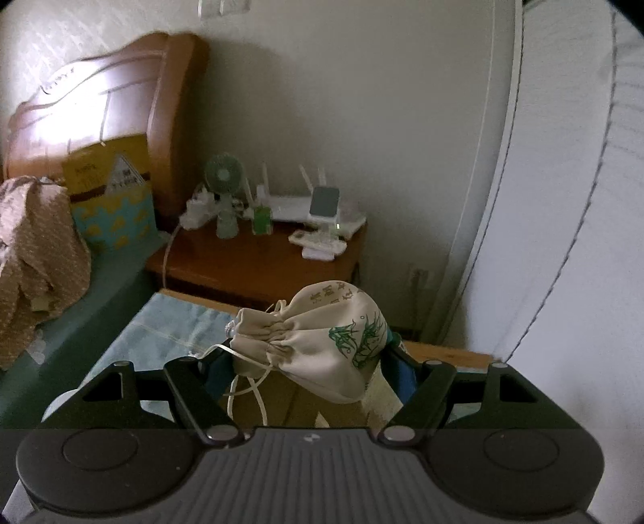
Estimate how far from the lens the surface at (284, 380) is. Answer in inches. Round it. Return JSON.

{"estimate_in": 13}

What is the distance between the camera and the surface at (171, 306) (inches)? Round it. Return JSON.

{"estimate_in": 18}

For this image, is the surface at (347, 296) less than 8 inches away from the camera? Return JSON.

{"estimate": true}

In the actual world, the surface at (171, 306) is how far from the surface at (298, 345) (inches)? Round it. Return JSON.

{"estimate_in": 16}

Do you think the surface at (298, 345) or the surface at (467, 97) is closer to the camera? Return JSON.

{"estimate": "surface at (298, 345)"}

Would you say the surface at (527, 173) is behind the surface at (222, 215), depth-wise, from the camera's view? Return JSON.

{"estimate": false}

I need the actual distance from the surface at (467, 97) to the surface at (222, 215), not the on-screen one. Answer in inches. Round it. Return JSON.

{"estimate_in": 27}

